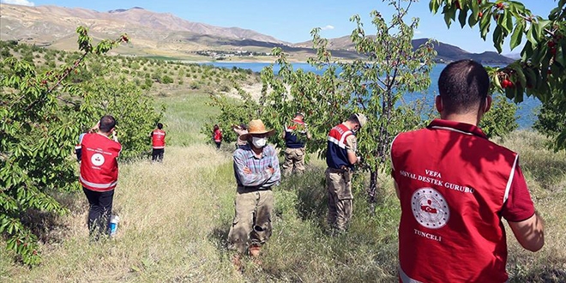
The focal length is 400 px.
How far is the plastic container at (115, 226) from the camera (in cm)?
578.9
